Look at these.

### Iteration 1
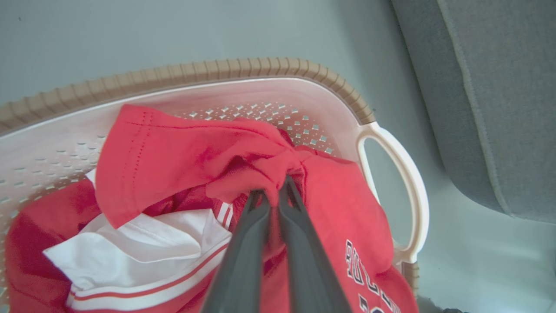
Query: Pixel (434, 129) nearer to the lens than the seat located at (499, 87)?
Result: No
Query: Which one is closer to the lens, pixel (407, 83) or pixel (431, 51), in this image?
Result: pixel (431, 51)
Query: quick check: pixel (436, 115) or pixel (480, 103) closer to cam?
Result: pixel (480, 103)
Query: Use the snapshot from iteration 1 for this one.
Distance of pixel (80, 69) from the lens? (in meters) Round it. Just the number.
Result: 0.24
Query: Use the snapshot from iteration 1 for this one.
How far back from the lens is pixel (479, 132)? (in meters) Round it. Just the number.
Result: 0.27

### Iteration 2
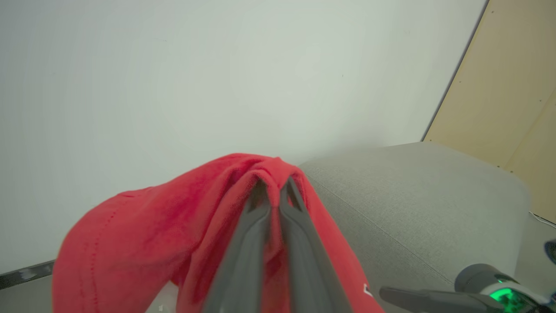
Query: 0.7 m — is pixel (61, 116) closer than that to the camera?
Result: Yes

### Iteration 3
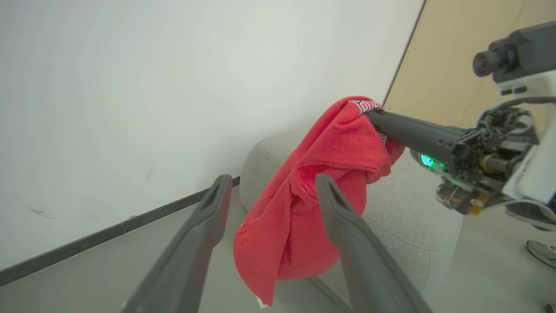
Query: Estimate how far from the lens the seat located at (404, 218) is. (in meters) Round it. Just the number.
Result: 0.42

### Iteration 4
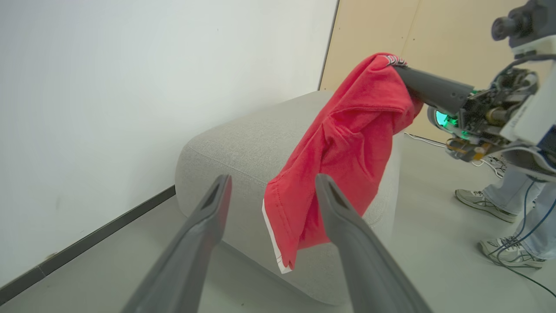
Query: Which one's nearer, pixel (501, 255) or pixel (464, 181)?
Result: pixel (501, 255)
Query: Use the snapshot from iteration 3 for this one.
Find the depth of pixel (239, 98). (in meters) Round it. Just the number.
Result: 0.76
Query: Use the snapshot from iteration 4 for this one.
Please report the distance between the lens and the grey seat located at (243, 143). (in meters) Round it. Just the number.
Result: 0.54

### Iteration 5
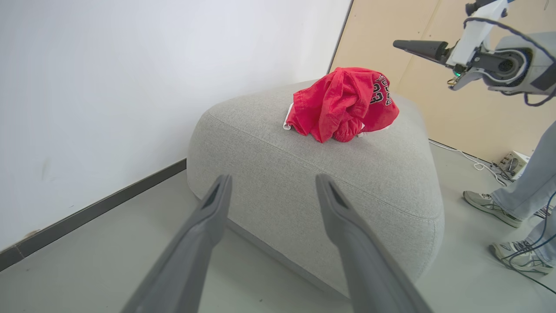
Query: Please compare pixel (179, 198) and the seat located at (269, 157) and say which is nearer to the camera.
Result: seat located at (269, 157)
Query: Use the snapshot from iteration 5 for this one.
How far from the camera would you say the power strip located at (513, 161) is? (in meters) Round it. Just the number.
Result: 1.48
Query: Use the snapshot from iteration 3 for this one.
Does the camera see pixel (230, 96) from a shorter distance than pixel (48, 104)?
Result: No
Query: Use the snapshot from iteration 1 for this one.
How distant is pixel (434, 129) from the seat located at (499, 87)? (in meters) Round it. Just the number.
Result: 0.10
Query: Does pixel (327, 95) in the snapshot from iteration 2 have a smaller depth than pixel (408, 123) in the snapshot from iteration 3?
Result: No
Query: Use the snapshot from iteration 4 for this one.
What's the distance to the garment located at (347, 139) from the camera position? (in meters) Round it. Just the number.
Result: 0.17
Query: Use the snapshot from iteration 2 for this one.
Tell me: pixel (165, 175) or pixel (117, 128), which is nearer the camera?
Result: pixel (117, 128)
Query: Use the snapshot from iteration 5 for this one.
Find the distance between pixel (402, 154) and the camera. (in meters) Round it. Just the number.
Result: 0.43
